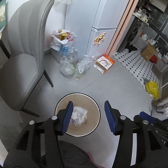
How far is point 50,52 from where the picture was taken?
44.44 inches

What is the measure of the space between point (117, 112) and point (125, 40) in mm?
1594

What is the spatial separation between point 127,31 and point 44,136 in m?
1.847

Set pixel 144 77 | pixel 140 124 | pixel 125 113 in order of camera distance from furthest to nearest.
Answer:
pixel 144 77 > pixel 125 113 > pixel 140 124

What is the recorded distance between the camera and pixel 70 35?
856mm

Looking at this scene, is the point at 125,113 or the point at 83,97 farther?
the point at 125,113

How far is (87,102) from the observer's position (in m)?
0.493

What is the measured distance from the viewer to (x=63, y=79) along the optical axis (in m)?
0.954

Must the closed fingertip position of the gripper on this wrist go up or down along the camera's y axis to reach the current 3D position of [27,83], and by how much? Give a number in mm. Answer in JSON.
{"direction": "up", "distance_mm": 35}

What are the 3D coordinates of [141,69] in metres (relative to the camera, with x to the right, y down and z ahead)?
(1.298, -0.332, 1.422)

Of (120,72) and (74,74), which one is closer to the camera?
(74,74)

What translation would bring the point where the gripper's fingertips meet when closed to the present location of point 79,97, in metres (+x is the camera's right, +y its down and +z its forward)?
(-0.037, 0.051, 0.347)

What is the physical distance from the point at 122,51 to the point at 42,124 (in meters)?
1.925

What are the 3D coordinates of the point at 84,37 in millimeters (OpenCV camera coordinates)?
(-5, -508, 771)

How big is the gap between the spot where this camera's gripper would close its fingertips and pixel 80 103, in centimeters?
44.0

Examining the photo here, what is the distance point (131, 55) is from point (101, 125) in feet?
5.650

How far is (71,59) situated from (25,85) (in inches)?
24.87

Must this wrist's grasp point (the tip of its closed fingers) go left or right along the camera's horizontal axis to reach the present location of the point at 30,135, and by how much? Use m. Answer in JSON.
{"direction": "left", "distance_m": 0.058}

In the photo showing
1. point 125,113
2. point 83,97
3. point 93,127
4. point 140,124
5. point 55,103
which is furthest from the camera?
point 125,113

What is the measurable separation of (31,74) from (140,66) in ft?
6.445

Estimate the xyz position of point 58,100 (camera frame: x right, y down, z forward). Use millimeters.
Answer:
(-280, 181, 820)

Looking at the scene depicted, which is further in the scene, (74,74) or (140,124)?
(74,74)

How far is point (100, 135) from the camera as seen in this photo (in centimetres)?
71.2

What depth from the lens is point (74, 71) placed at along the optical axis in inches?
33.80

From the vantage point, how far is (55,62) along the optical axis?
3.462 feet

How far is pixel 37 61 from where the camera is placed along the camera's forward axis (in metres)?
0.427

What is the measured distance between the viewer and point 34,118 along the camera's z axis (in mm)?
667
